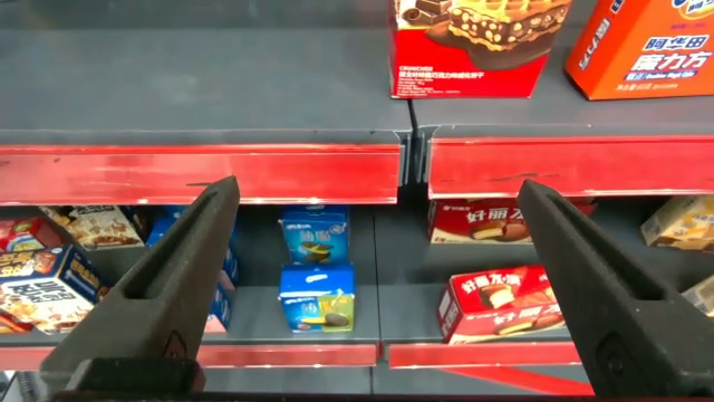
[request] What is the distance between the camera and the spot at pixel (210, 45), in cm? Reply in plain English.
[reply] From where the picture was taken, the spot at pixel (210, 45) is about 30.7 cm away.
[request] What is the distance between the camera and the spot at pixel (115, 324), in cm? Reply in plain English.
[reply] From where the picture was taken, the spot at pixel (115, 324) is about 6.9 cm away.
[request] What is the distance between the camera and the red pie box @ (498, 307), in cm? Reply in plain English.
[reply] From where the picture was taken, the red pie box @ (498, 307) is about 47.6 cm away.
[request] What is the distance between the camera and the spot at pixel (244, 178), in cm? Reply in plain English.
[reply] From where the picture was taken, the spot at pixel (244, 178) is about 24.0 cm away.
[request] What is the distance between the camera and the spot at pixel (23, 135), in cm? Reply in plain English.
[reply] From where the picture was taken, the spot at pixel (23, 135) is about 23.5 cm away.
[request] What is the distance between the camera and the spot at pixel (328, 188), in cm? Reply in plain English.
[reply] From where the picture was taken, the spot at pixel (328, 188) is about 24.4 cm away.
